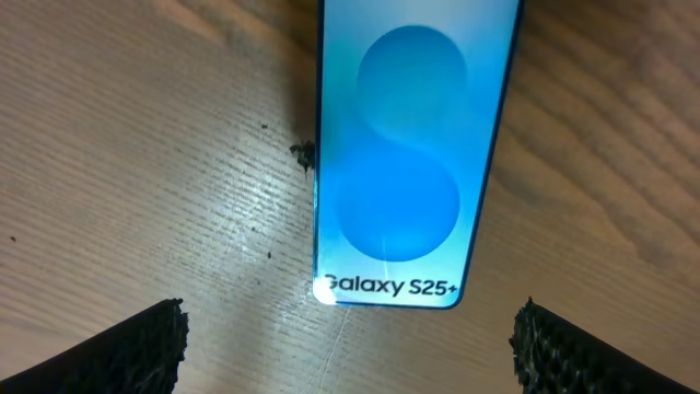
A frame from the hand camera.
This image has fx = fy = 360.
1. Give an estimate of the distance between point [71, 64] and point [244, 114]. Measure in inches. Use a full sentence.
From point [71, 64] to point [244, 114] it is 2.8 in.
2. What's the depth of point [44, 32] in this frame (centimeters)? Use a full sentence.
Point [44, 32] has a depth from the camera of 14.0 cm.
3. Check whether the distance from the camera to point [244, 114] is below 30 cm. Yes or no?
yes
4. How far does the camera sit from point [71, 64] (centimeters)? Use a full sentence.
Seen from the camera, point [71, 64] lies at a depth of 14.4 cm.
